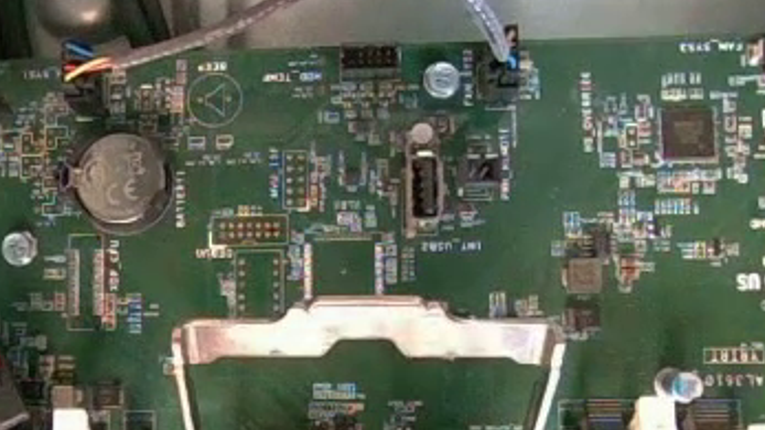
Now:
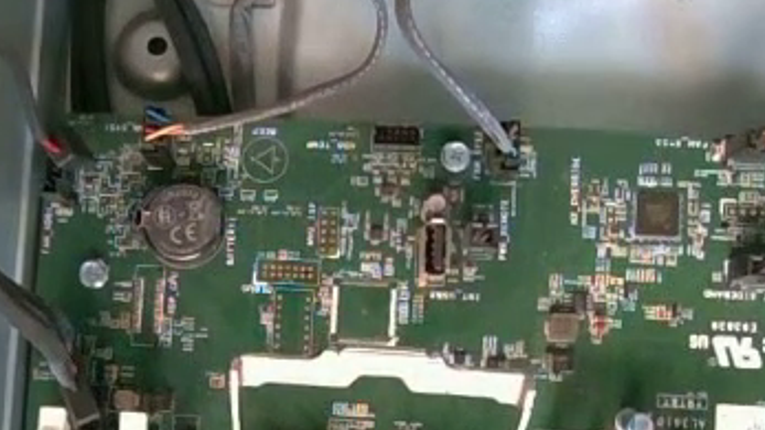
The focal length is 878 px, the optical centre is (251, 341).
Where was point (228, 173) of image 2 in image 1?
[171, 118]
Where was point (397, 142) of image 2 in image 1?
[371, 65]
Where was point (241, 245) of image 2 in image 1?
[192, 203]
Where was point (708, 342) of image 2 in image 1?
[760, 282]
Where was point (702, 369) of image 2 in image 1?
[755, 315]
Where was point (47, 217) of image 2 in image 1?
out of view
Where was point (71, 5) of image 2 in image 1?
out of view
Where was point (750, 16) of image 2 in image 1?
out of view
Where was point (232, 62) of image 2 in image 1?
out of view
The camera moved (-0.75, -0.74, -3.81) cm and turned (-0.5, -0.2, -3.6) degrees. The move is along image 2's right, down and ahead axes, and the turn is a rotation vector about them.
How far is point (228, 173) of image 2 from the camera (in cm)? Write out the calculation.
Same point in image 1: (171, 118)
Lens distortion: small
Without the rotation = (171, 118) rotated by (0.5, 0.2, 3.6) degrees = (188, 105)
Shift in y = 105 - 173 = -68 px
Pixels from centre = 105 - 341 = -236 px
Depth = (focal length * move down - pixels from centre * move ahead) / shift = (878 * (-0.74) - (-236) * (-3.81)) / (-68) = (-649.72 - 899.16) / (-68) = -1548.88 / (-68) = 22.8 cm
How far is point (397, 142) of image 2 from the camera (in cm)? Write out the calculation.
Same point in image 1: (371, 65)
Lens distortion: small
Without the rotation = (371, 65) rotated by (0.5, 0.2, 3.6) degrees = (392, 65)
Shift in y = 65 - 142 = -77 px
Pixels from centre = 65 - 341 = -276 px
Depth = (focal length * move down - pixels from centre * move ahead) / shift = (878 * (-0.74) - (-276) * (-3.81)) / (-77) = (-649.72 - 1051.56) / (-77) = -1701.28 / (-77) = 22.1 cm
